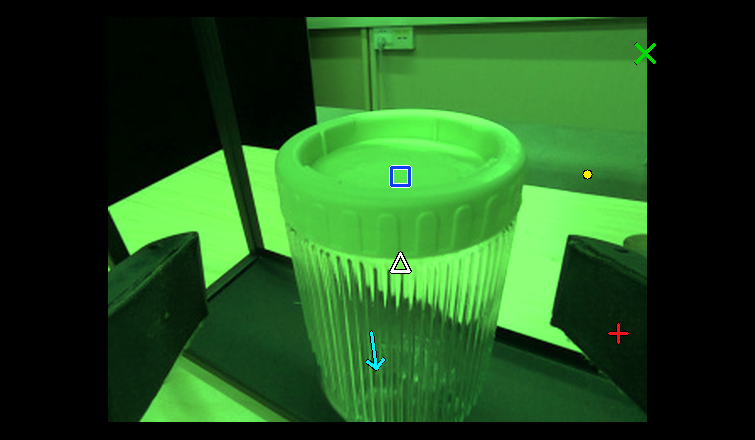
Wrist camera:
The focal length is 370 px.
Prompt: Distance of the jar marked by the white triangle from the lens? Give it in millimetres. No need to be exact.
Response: 99mm

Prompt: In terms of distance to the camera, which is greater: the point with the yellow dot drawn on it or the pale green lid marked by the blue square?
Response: the point with the yellow dot drawn on it

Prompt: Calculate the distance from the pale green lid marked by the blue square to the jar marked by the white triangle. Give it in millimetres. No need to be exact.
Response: 34mm

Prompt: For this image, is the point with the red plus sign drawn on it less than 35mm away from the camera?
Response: no

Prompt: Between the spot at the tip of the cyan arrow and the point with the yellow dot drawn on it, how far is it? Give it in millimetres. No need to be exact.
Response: 1623mm

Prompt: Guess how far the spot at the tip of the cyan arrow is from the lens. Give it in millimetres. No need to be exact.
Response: 125mm

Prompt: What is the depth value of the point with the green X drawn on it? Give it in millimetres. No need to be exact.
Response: 1194mm

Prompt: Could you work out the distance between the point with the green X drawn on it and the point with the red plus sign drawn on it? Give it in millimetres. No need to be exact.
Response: 1461mm

